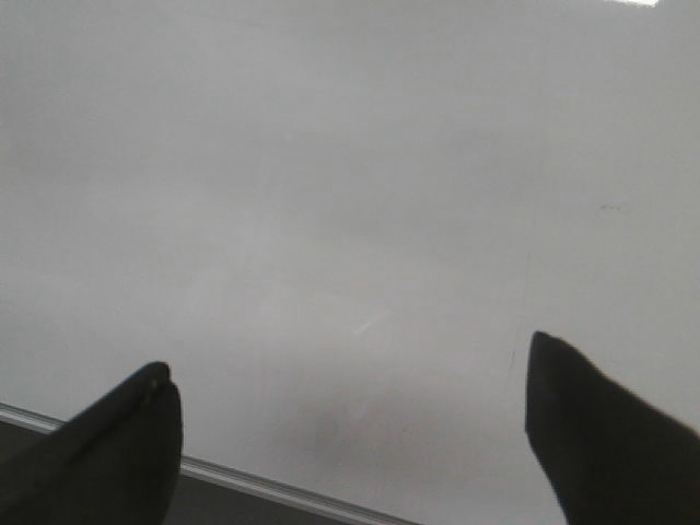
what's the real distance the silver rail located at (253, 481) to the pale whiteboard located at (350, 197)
The estimated distance from the pale whiteboard located at (350, 197) to the silver rail located at (253, 481) is 22.2 centimeters.
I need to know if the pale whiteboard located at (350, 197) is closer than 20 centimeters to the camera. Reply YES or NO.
NO
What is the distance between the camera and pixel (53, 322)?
The estimated depth of pixel (53, 322) from the camera is 36.2 centimeters.
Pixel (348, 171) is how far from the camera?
Pixel (348, 171) is at a depth of 30.1 centimeters.
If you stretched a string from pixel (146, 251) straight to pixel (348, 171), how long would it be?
Measured point to point, pixel (146, 251) and pixel (348, 171) are 13.3 centimeters apart.
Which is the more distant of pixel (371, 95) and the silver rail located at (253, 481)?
Checking pixel (371, 95) against the silver rail located at (253, 481), the farther from the camera turns out to be the silver rail located at (253, 481).
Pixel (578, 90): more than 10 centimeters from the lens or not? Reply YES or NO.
YES
